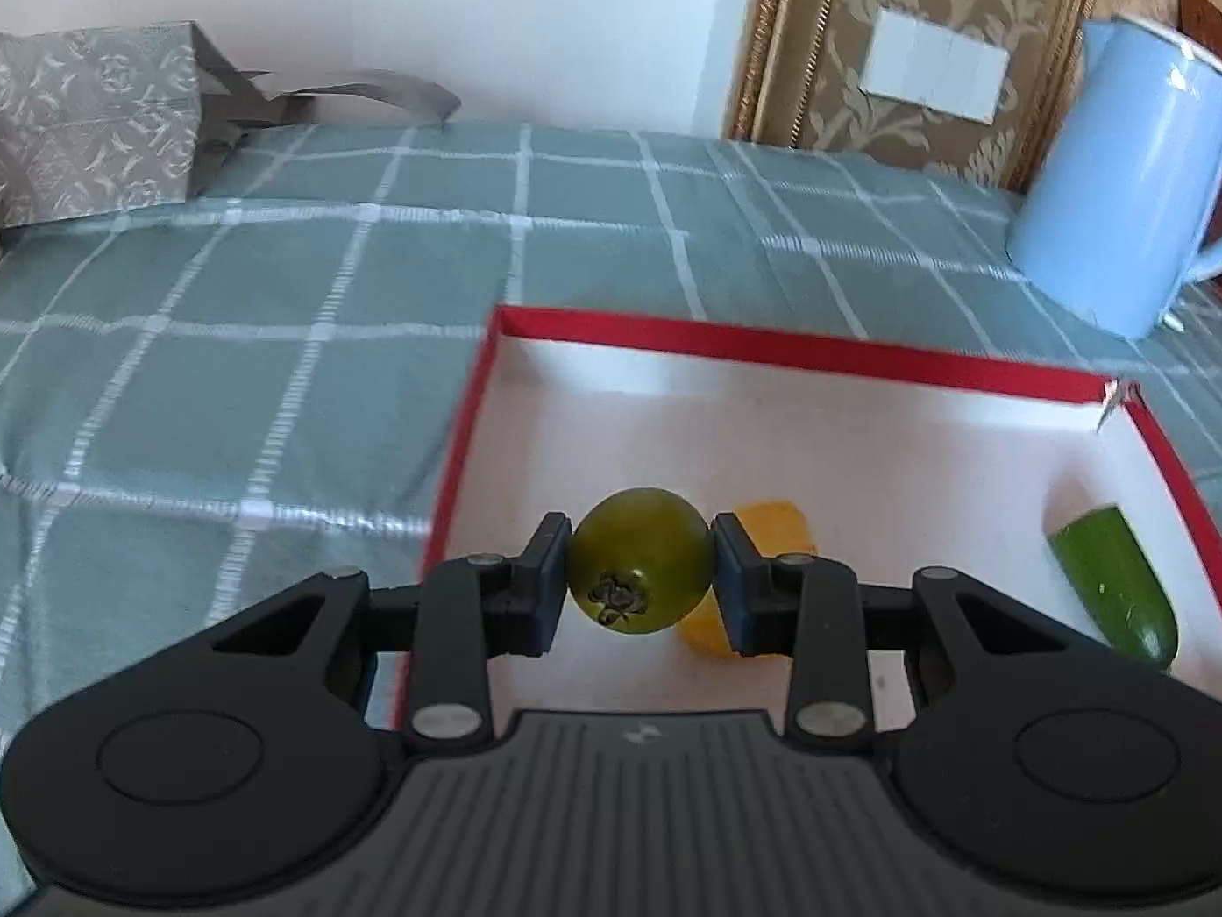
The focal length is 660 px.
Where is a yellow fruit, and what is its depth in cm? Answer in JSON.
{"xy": [640, 561], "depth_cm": 12.7}
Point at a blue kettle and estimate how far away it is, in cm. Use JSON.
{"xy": [1108, 232], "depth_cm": 37.9}
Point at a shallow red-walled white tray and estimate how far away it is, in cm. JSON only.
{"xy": [912, 458], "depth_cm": 25.8}
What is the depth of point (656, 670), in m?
0.177
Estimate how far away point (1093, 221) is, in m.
0.385
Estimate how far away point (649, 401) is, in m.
0.264
